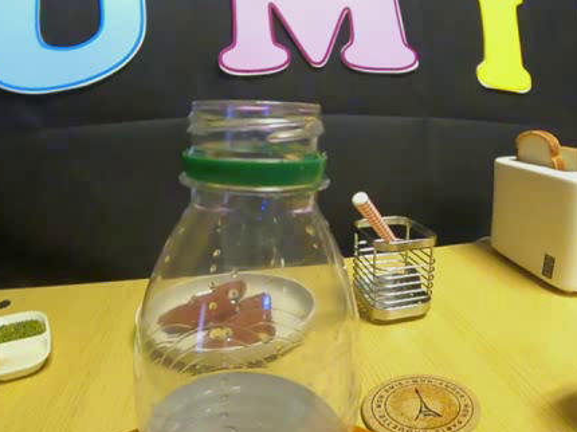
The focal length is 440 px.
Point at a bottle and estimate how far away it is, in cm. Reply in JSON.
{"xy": [248, 319], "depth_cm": 9.2}
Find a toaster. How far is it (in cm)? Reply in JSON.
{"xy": [558, 209], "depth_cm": 46.3}
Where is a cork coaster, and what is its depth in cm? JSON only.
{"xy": [422, 411], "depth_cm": 29.9}
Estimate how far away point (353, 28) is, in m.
0.652
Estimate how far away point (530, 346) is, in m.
0.372
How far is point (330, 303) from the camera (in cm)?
9.8
